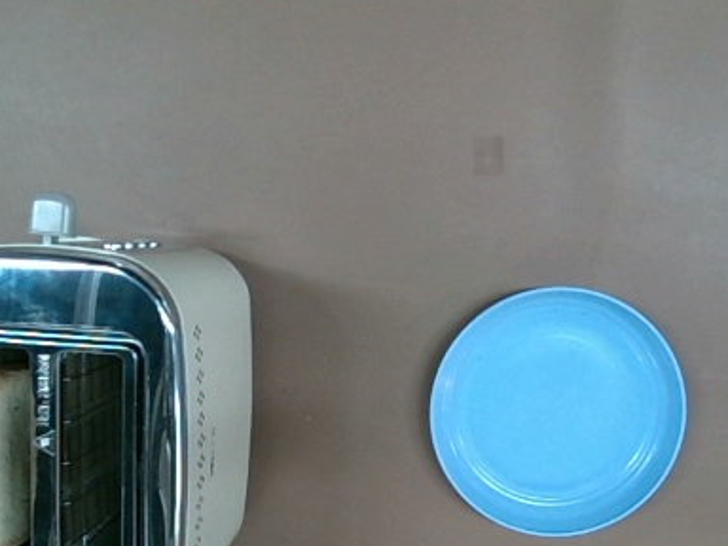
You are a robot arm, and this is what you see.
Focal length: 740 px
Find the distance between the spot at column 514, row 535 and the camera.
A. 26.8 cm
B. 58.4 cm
B
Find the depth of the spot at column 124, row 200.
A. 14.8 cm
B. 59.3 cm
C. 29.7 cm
B
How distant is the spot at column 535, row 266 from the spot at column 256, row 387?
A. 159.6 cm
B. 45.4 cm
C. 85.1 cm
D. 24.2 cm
D
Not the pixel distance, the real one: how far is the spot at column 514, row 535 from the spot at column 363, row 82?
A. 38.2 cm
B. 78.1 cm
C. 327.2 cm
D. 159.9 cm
A
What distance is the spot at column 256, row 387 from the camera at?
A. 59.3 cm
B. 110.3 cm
A
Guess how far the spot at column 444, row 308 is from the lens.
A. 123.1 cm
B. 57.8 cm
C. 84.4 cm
B
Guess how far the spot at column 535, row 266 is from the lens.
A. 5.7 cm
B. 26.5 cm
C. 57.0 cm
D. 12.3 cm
C
